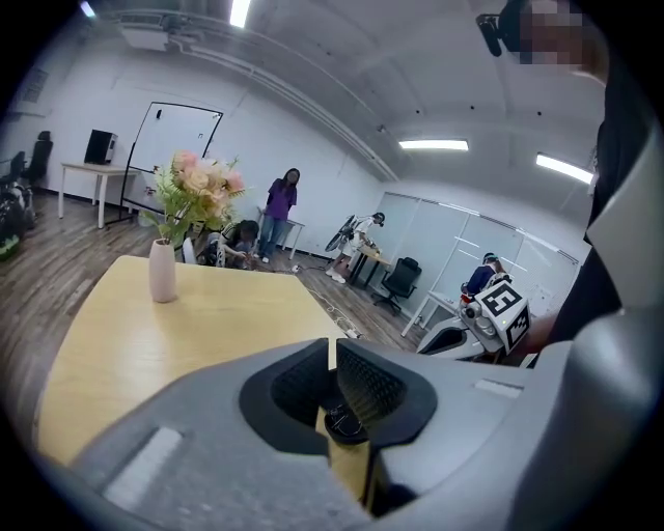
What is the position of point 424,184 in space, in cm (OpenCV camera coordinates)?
(224.1, -187.8, 316.6)

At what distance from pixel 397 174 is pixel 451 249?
2559mm

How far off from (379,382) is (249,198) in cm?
330.3

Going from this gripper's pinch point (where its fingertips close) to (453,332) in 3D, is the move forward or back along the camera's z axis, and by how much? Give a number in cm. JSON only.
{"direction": "forward", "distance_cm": 10.8}

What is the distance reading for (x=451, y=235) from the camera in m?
2.58

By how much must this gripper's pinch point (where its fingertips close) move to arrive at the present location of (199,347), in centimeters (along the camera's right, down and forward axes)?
(-23.9, 9.7, 9.8)

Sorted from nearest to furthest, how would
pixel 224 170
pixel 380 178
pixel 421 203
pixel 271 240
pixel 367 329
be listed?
pixel 224 170 → pixel 367 329 → pixel 271 240 → pixel 421 203 → pixel 380 178

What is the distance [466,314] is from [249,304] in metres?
0.48

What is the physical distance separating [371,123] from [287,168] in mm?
2109

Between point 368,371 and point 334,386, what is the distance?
0.23 meters

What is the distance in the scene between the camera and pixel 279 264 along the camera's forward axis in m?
2.60

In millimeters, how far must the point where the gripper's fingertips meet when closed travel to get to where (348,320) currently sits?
1935

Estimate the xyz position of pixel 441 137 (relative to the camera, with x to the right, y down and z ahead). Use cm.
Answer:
(207.7, -235.8, 208.9)

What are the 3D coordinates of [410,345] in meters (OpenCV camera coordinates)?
(1.114, 1.164, 1.901)

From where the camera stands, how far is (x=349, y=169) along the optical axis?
3.50m

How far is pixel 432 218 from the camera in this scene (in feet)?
9.64

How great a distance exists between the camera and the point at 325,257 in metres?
4.17

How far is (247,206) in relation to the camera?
2711 millimetres

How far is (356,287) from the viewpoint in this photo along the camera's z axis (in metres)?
3.21

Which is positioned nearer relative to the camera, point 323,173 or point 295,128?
point 295,128

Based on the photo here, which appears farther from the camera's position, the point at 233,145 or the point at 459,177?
the point at 459,177

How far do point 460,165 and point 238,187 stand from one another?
426.7 centimetres

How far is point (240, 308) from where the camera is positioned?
0.35 metres

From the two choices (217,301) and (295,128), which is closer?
(217,301)

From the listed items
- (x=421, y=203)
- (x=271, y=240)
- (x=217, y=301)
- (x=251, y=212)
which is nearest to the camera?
(x=217, y=301)

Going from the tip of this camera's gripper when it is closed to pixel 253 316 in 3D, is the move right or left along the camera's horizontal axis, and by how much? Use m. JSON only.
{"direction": "left", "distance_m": 0.193}

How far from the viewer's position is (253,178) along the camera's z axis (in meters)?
2.56
